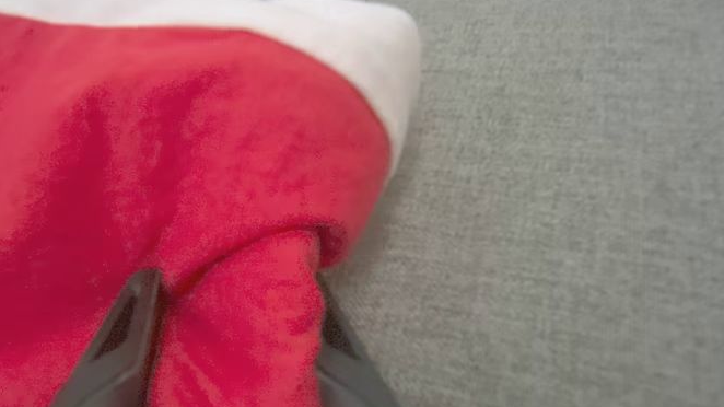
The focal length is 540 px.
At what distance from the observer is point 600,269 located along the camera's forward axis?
102mm

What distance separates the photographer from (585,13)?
15.9 cm

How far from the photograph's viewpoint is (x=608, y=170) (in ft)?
0.385

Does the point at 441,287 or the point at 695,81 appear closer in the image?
the point at 441,287

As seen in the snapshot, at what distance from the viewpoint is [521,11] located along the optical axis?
6.56 inches

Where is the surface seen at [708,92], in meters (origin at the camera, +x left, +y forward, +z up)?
(-0.070, 0.129, 0.022)

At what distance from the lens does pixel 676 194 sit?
0.111 meters

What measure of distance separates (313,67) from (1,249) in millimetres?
67

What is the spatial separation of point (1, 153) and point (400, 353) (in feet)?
0.282

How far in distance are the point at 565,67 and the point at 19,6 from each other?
0.423 ft

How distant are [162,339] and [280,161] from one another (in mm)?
37

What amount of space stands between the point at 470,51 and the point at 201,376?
11.4 centimetres

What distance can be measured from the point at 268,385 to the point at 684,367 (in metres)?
0.062

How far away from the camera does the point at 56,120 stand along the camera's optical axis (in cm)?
9.4

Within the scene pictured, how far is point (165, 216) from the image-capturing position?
3.85 inches

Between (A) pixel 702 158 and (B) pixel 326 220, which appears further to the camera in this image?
(A) pixel 702 158

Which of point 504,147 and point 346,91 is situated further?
point 504,147

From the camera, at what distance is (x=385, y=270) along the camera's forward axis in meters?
0.108

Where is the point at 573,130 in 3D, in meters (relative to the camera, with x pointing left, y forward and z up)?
(-0.043, 0.127, 0.015)

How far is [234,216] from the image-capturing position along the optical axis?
92 millimetres

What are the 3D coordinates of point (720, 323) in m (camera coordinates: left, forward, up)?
(-0.054, 0.092, -0.019)
